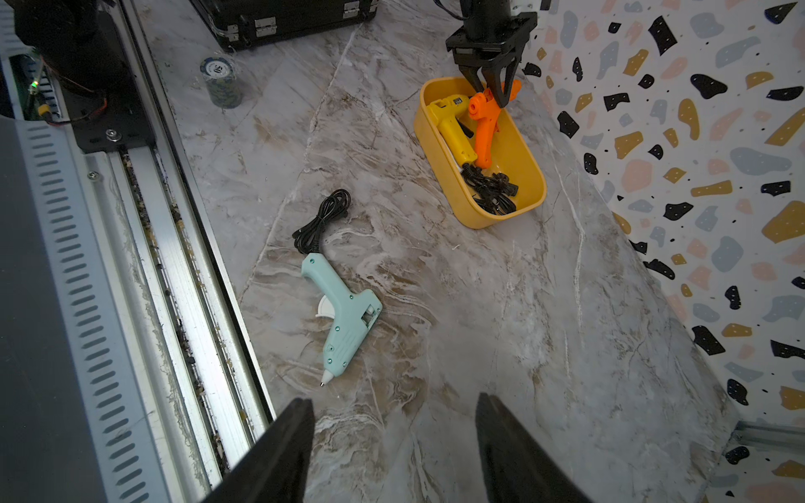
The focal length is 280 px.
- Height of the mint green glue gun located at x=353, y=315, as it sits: 3 cm.
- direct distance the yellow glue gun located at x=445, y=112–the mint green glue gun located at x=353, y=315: 33 cm.
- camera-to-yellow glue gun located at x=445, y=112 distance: 45 cm.
